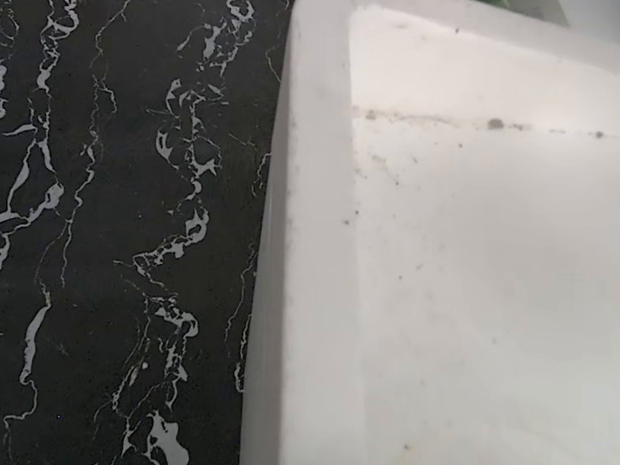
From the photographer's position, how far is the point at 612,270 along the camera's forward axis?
0.158m

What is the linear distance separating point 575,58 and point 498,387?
0.098 metres

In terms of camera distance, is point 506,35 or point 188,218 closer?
point 506,35

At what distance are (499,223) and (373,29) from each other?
62 mm

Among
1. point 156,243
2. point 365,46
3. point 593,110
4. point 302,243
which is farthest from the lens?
point 156,243

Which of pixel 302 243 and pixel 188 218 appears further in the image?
pixel 188 218

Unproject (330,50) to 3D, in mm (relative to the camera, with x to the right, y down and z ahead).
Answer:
(5, -42, 141)

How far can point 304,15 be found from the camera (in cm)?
14.6

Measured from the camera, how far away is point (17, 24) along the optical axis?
1.580ft

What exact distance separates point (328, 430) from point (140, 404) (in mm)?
282

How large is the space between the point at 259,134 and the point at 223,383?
0.620ft

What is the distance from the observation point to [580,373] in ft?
0.459

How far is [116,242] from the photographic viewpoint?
0.396 m

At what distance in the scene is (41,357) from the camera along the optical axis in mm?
355

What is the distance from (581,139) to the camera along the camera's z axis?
18.1 cm

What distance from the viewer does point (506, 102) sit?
17.3 centimetres

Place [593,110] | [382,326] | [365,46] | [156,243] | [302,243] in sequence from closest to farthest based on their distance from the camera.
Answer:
[302,243]
[382,326]
[365,46]
[593,110]
[156,243]

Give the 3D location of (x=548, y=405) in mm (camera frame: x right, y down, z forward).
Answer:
(57, 39, 134)

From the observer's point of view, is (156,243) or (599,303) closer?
(599,303)

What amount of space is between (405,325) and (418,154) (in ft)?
0.168

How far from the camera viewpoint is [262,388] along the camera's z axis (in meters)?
0.111

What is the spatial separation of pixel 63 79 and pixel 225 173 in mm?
154

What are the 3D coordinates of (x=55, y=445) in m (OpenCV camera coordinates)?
(-0.148, 0.116, 0.333)
